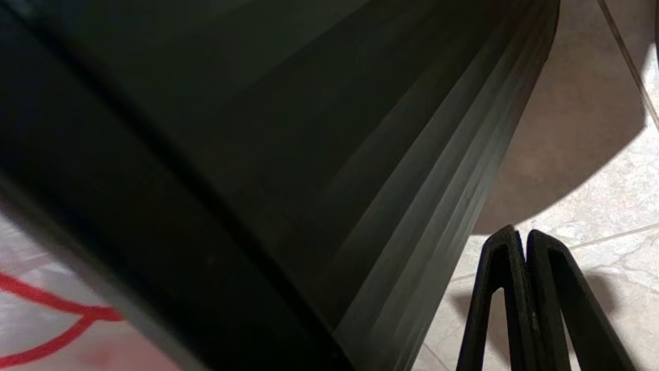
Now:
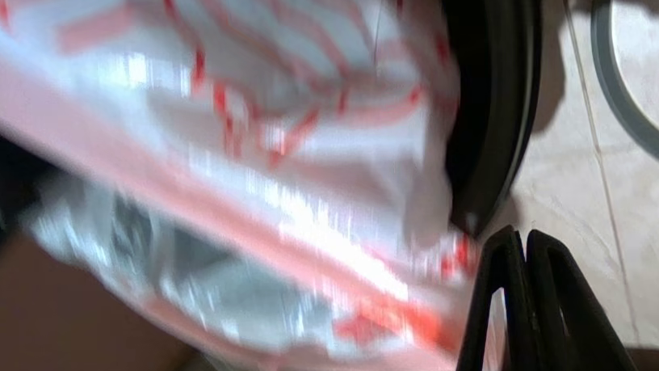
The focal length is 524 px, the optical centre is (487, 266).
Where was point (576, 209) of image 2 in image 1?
out of view
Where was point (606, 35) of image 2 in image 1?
out of view
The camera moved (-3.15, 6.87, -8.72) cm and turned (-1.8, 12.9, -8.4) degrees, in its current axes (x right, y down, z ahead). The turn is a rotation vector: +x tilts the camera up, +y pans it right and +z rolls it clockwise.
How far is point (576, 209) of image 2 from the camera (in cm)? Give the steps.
Same point in image 1: out of view, so can't triangulate
Depth ≈ 49.6 cm
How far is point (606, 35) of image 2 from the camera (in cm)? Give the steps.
Same point in image 1: out of view, so can't triangulate
Depth ≈ 38.5 cm
